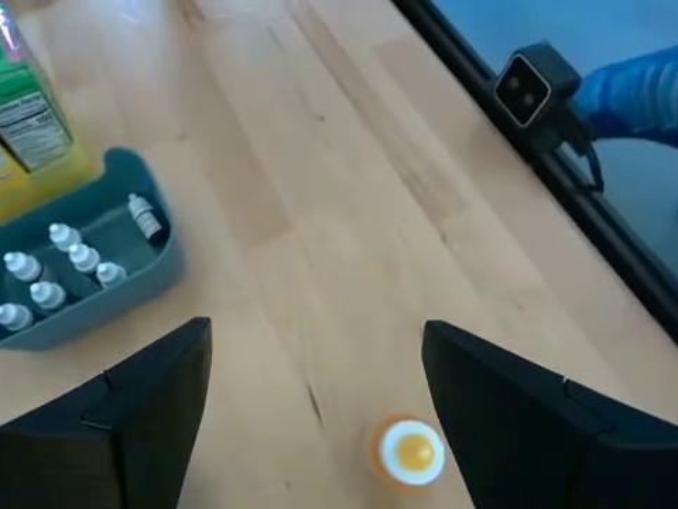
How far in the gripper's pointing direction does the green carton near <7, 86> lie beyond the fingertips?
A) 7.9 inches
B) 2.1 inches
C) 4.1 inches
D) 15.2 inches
A)
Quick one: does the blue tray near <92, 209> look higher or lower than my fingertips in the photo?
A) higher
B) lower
A)
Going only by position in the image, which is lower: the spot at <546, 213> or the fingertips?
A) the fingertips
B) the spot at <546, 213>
A)
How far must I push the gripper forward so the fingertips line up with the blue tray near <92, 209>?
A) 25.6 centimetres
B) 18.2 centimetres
A)
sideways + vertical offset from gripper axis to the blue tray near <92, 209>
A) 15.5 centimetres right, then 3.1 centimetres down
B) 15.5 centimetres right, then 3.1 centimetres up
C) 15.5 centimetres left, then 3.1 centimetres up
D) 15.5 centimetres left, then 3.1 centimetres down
D)
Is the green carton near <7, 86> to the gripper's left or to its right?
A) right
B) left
B)
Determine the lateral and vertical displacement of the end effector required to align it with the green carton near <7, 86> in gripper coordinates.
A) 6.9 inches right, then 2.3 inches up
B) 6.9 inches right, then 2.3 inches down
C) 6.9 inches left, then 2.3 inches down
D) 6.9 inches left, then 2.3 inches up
D)
